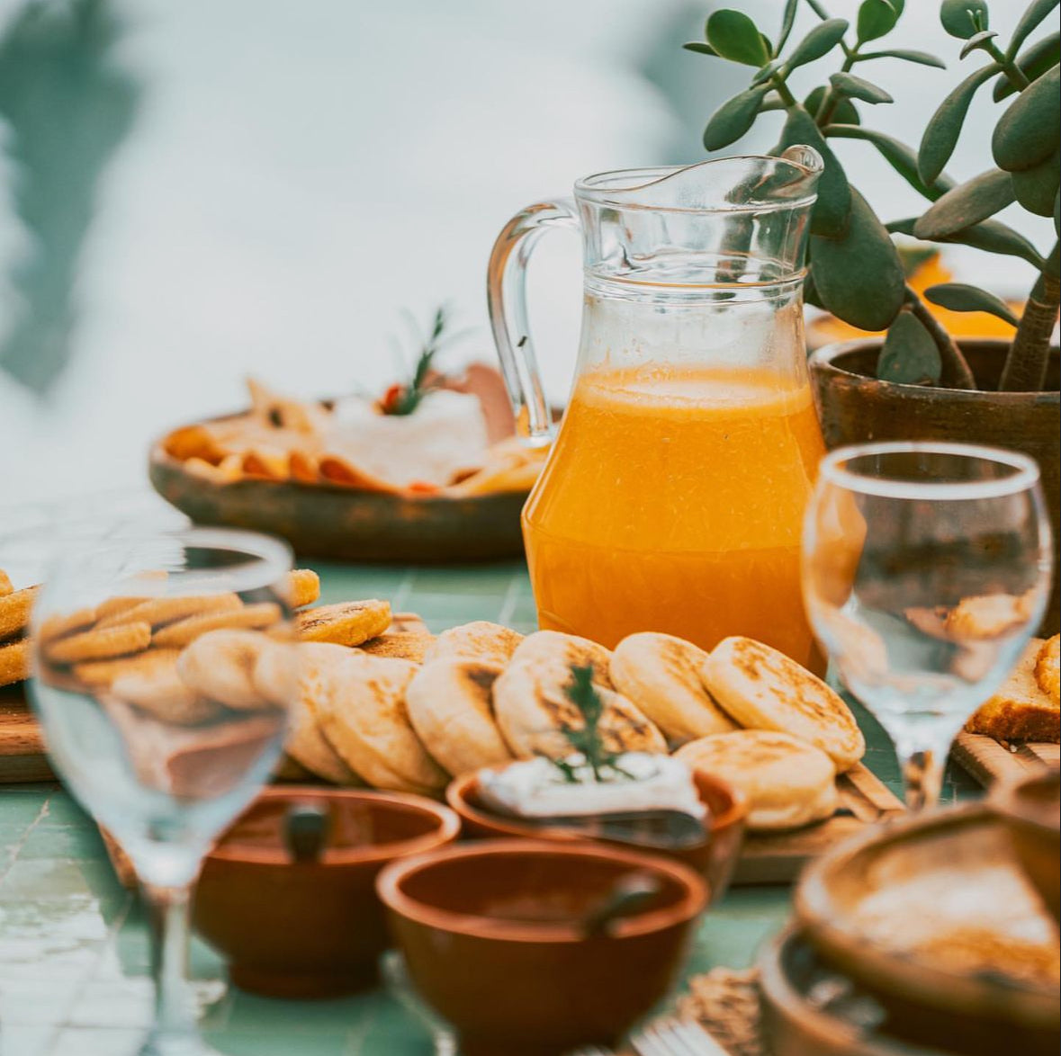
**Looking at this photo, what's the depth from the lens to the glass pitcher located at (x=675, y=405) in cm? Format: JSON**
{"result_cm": 114}

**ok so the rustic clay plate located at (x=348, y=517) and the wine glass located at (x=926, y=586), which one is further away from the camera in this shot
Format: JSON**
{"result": "rustic clay plate"}

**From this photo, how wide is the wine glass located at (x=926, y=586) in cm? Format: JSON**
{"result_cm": 8}

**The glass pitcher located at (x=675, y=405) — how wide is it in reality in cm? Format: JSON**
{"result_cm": 13}

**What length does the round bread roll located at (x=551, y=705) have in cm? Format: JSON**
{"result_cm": 7}

